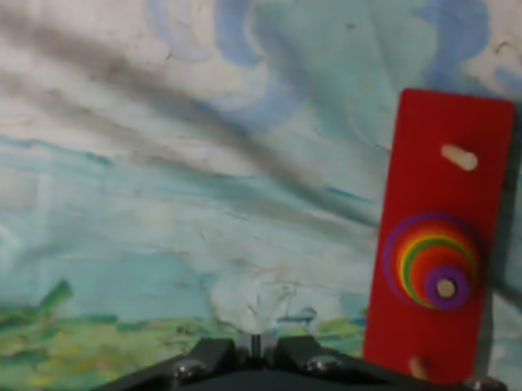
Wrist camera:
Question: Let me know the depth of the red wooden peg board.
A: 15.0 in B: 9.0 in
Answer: A

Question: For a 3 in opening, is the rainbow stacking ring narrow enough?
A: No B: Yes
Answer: B

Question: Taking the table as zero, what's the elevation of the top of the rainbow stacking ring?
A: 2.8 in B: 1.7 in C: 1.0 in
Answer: A

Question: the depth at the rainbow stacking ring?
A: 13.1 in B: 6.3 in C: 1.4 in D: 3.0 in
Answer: A

